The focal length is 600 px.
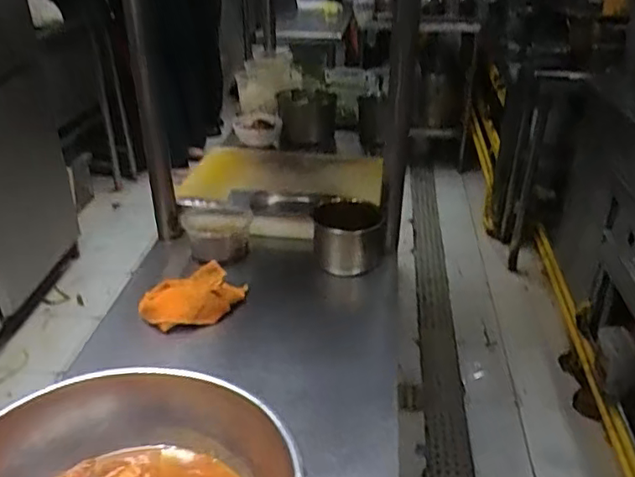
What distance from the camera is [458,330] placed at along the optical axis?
221.4 centimetres

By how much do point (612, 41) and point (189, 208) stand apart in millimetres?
1740

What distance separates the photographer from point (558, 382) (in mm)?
1966

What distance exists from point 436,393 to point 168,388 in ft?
4.84

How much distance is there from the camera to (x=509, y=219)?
8.798 feet

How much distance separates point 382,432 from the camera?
68.1 centimetres

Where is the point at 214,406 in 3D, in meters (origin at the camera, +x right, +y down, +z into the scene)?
(-0.103, 0.169, 0.610)

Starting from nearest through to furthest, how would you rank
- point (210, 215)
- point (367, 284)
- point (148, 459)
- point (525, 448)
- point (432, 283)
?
point (148, 459), point (367, 284), point (210, 215), point (525, 448), point (432, 283)

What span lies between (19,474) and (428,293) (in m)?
1.95

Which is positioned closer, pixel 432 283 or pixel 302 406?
pixel 302 406

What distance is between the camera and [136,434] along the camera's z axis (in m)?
0.61

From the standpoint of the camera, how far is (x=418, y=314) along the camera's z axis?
7.367ft

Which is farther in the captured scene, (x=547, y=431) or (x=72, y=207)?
(x=72, y=207)

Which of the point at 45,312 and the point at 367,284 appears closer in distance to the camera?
the point at 367,284

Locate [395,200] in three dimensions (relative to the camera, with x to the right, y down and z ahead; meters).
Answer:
(0.143, -0.070, 1.094)

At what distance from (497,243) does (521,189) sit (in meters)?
0.27

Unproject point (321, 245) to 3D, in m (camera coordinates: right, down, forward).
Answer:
(0.007, 0.012, 1.002)

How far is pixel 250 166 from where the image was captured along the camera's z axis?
128.0cm

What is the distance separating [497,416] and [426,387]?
0.778 ft

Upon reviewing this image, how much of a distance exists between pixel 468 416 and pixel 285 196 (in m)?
1.04

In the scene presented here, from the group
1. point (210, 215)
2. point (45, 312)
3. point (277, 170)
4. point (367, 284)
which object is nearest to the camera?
point (367, 284)

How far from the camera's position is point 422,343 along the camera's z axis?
214.1 cm

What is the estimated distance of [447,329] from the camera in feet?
7.28
